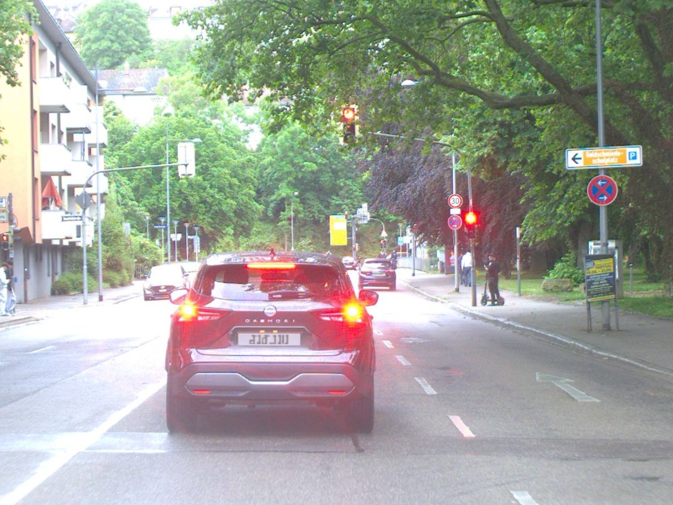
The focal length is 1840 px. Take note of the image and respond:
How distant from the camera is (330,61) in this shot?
48.5 meters

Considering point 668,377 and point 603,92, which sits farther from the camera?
point 603,92

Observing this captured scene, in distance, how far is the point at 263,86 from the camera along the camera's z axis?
155ft

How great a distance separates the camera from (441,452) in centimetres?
1482

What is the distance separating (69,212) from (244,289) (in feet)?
205

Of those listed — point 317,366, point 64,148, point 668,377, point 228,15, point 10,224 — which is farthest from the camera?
point 64,148

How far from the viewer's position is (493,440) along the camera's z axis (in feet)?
52.0

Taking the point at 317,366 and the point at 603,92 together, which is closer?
the point at 317,366

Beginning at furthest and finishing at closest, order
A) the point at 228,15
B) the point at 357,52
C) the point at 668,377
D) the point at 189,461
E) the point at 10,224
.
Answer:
1. the point at 10,224
2. the point at 357,52
3. the point at 228,15
4. the point at 668,377
5. the point at 189,461

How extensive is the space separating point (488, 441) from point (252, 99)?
32.3m

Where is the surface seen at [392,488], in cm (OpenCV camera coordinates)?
(38, 158, 1240)

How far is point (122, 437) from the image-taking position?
15779 millimetres

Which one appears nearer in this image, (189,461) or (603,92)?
(189,461)

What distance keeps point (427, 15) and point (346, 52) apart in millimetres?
4252

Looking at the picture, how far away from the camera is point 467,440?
51.3 feet

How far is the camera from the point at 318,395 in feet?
49.7

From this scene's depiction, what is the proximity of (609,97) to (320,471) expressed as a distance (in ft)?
126

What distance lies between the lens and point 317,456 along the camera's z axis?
14.5 metres

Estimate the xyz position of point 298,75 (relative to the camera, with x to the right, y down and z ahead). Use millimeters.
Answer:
(-992, -4618, 48483)

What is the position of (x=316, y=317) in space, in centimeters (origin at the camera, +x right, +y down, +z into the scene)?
(-16, 53, 1509)

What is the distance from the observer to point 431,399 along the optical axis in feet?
67.0

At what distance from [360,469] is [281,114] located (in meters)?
35.9

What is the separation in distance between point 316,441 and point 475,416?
3295 millimetres
